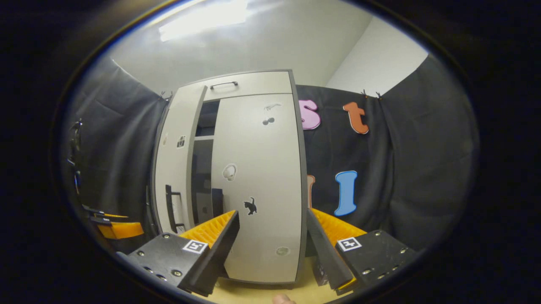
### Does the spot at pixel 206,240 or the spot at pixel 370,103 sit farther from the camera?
spot at pixel 370,103

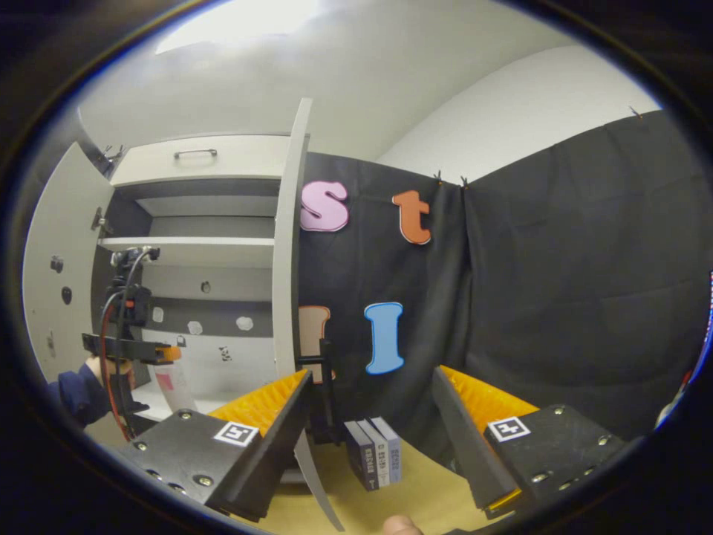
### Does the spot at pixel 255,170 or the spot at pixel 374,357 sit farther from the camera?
spot at pixel 374,357

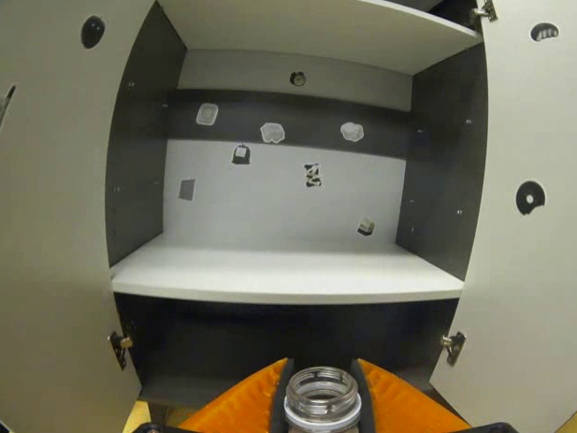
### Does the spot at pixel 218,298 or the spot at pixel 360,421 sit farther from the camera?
spot at pixel 218,298

